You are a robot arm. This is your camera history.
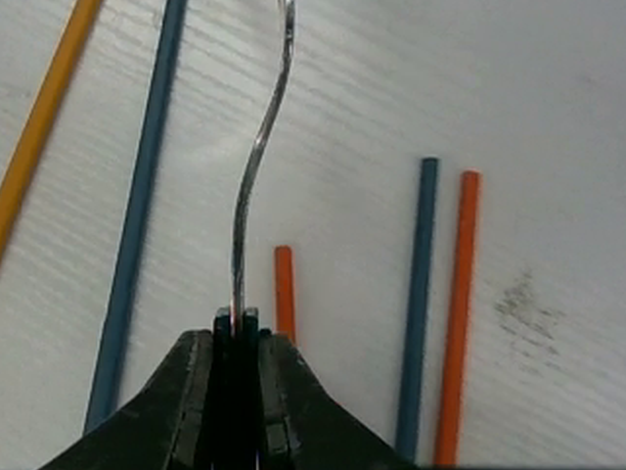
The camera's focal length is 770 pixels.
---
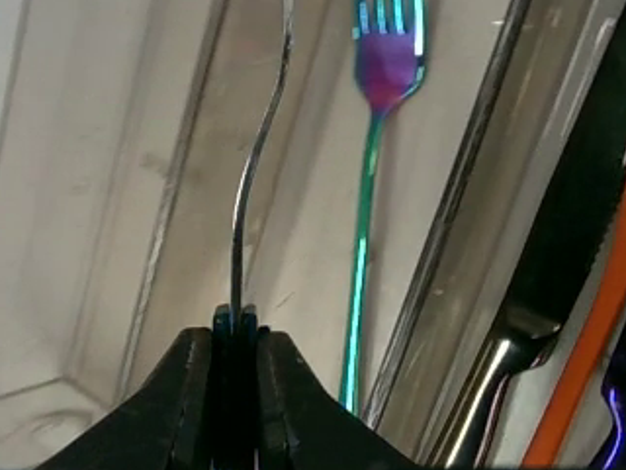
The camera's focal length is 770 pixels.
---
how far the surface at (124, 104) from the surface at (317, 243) They're about 10.2 centimeters apart.
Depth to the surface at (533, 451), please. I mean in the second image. Close to 23.6 centimeters.
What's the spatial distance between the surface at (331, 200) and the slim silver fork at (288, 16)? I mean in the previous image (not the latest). Roughly 4.4 centimeters.
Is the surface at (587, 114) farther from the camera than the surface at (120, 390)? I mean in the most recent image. No.
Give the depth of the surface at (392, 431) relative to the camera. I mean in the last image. It's 25.6 centimeters away.
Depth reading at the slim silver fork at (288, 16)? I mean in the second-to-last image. Estimated at 18.2 centimeters.
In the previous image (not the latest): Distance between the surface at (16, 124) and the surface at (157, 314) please Straight line: 5.7 centimeters.
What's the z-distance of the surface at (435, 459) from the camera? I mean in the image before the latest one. 18.7 centimeters from the camera.
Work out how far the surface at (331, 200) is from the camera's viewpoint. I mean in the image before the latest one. Roughly 18.5 centimeters from the viewpoint.
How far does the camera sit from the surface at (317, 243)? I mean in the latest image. Close to 26.9 centimeters.
